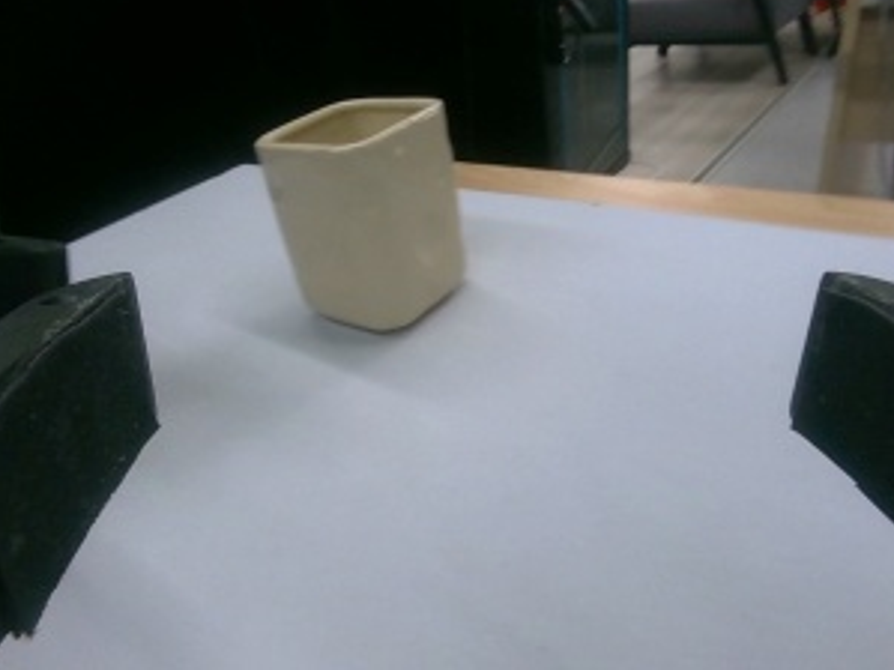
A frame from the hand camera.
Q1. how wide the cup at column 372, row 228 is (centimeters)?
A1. 9.5 centimeters

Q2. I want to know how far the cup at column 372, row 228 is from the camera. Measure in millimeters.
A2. 320 millimeters

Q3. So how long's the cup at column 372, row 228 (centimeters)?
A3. 13.5 centimeters

